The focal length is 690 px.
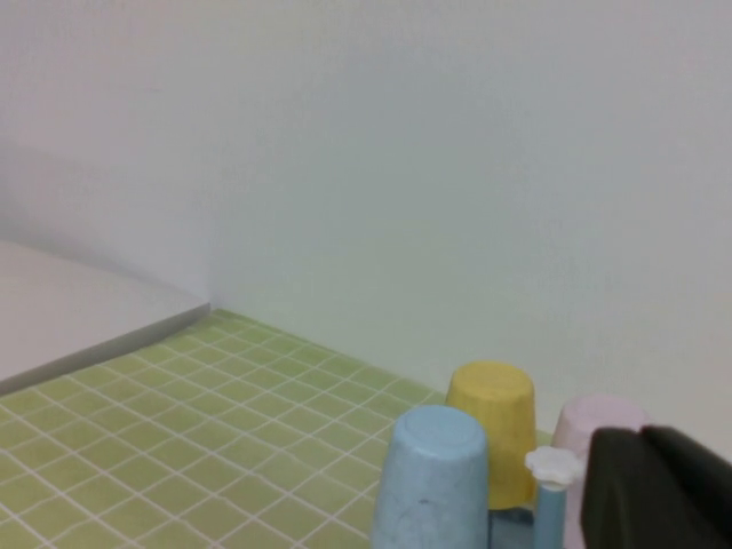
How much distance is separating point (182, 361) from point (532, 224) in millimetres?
434

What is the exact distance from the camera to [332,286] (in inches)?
33.00

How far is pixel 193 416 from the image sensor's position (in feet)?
2.314

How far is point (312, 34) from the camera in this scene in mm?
748

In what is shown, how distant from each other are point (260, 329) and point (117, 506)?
0.365 metres

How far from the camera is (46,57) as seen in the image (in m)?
1.059

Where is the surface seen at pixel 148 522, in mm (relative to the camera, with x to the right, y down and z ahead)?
(-165, 189, 550)

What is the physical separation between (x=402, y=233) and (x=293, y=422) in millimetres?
232

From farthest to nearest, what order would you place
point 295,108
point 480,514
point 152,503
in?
point 295,108 → point 152,503 → point 480,514

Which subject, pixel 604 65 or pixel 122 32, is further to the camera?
pixel 122 32

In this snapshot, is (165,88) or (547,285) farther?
(165,88)

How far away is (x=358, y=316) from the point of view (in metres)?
0.826

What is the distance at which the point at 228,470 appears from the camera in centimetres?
61.8

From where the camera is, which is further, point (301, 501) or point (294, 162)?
point (294, 162)

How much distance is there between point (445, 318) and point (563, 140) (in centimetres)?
23.1

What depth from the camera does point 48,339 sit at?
34.34 inches

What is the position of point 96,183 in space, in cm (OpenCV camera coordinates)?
(-40.5, -15.5, 108.2)

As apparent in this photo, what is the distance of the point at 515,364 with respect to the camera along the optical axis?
709 millimetres

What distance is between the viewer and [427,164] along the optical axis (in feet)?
2.311

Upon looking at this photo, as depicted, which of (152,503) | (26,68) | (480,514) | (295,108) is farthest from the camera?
(26,68)

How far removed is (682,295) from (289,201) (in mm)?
451

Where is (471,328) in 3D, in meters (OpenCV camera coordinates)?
(0.121, 0.049, 0.731)

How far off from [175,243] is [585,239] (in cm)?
60.5
